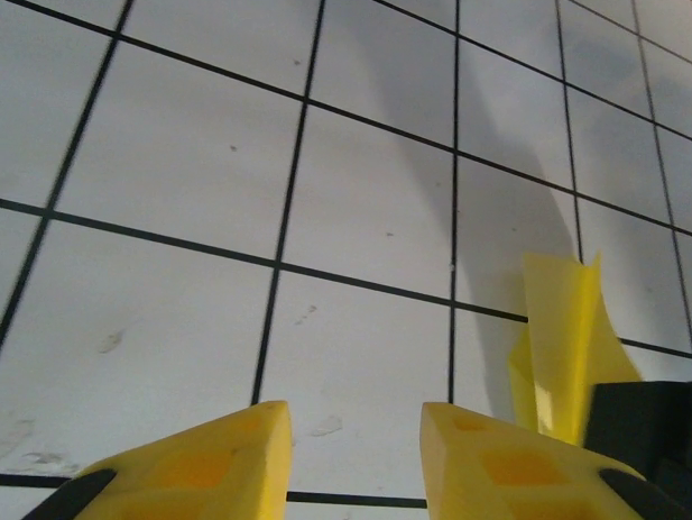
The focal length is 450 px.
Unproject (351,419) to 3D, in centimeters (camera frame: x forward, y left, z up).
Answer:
(20.5, -0.3, -7.4)

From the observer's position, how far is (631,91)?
37.9 centimetres

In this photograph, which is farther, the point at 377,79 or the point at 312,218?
the point at 377,79

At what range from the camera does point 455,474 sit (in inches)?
2.62

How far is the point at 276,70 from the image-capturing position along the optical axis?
0.821 ft

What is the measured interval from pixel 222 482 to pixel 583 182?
33.1 centimetres

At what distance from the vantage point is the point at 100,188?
19.6 centimetres

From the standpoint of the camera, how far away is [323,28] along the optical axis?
0.896 ft

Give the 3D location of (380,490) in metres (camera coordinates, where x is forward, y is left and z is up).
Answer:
(0.200, -0.016, -0.105)

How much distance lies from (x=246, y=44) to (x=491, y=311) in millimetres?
205

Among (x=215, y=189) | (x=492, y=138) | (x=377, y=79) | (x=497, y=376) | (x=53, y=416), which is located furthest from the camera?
(x=492, y=138)

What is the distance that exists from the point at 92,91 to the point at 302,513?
8.40 inches

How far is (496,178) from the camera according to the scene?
0.288 metres

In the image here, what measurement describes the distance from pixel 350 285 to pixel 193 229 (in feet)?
0.264

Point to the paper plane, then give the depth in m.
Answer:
[563,338], 0.257 m

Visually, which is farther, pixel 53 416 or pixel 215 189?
pixel 215 189

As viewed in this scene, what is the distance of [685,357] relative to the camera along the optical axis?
0.302 m

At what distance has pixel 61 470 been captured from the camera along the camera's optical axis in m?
0.161
